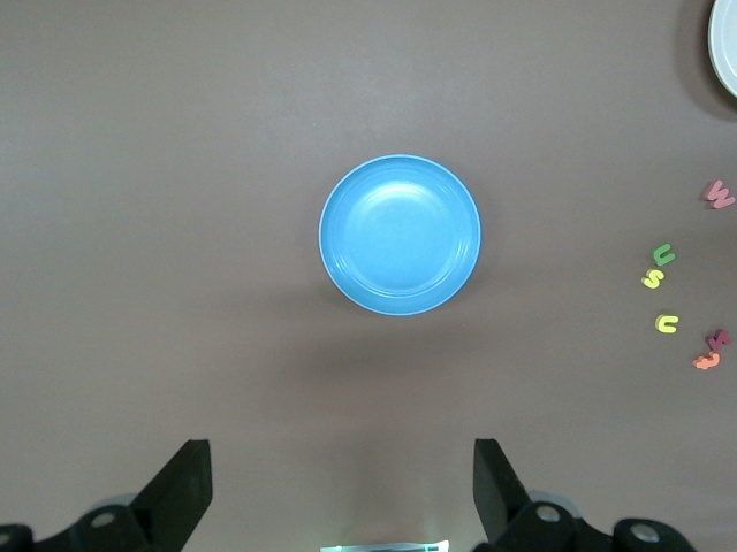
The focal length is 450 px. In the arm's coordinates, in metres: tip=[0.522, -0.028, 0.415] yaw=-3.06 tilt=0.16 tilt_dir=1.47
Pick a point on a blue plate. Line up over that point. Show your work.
Blue plate: at (400, 227)
Going straight down, the gripper lands at: (373, 249)
Gap right in the picture ≈ 0.034 m
Gap up in the picture ≈ 0.028 m
Picture right, in the arm's axes = (cos(yaw), sin(yaw)) = (cos(-3.06), sin(-3.06)) = (-0.997, -0.082)
Picture up, in the arm's axes = (-sin(yaw), cos(yaw)) = (0.082, -0.997)
Move = gap right × picture right + gap up × picture up = 0.034 × (-0.997, -0.082) + 0.028 × (0.082, -0.997) = (-0.032, -0.031) m
New position = tip + move = (0.522, -0.028) + (-0.032, -0.031) = (0.490, -0.059) m
Distance to move = √((-0.032)² + (-0.031)²) = 0.045 m
Lined up before the move (within 0.02 m)? 0.045 ≥ 0.02, so no
